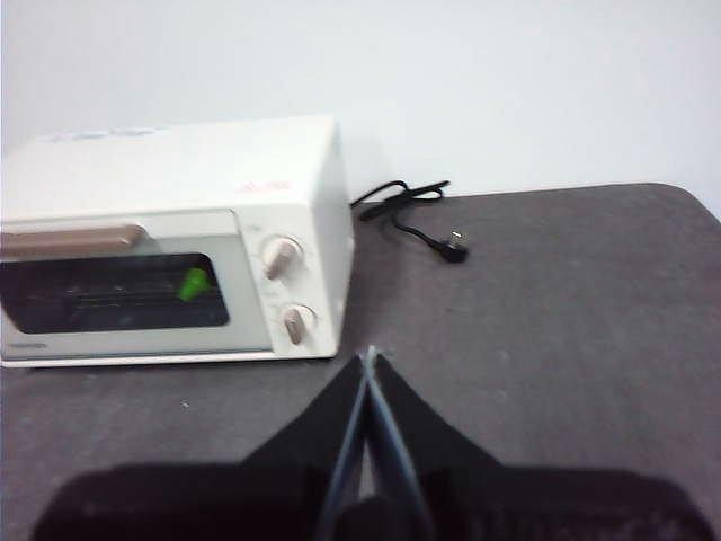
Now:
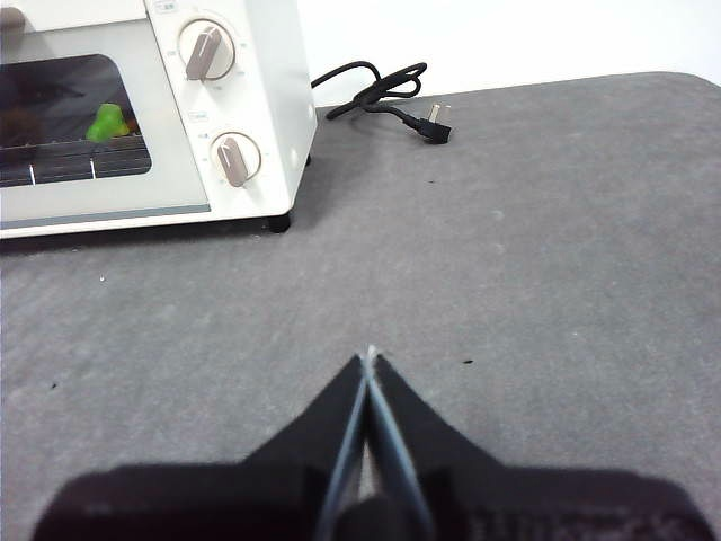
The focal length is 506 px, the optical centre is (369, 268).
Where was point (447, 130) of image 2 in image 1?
[464, 253]
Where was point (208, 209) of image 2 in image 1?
[271, 350]
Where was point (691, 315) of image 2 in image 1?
hidden
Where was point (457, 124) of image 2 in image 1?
[473, 239]
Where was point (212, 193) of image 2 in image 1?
[275, 341]
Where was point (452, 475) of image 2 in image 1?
on the gripper
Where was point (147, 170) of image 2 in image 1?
[226, 324]
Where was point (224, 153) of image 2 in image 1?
[290, 324]
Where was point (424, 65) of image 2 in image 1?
[446, 182]
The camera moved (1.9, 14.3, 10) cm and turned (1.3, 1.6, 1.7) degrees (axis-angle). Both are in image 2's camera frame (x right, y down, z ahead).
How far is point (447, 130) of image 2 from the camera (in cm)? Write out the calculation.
Match in image 1: (464, 253)
Lens distortion: small
Corrected for the turn = (464, 253) rotated by (-1.3, -1.6, -1.7) degrees = (449, 262)
Disparity in y = 262 - 130 = 132 px
Pixels from centre = 262 - 268 = -6 px
Depth = (focal length * move down - pixels from centre * move ahead) / disparity = (506 * 14.3 - (-6) * 10) / 132 = (7235.8 - (-60)) / 132 = 7295.8 / 132 = 55.3 cm
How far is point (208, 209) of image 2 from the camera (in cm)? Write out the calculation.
Match in image 1: (271, 350)
Lens distortion: small
Corrected for the turn = (271, 350) rotated by (-1.3, -1.6, -1.7) degrees = (259, 365)
Disparity in y = 365 - 209 = 156 px
Pixels from centre = 365 - 268 = 97 px
Depth = (focal length * move down - pixels from centre * move ahead) / disparity = (506 * 14.3 - 97 * 10) / 156 = (7235.8 - 970) / 156 = 6265.8 / 156 = 40.2 cm
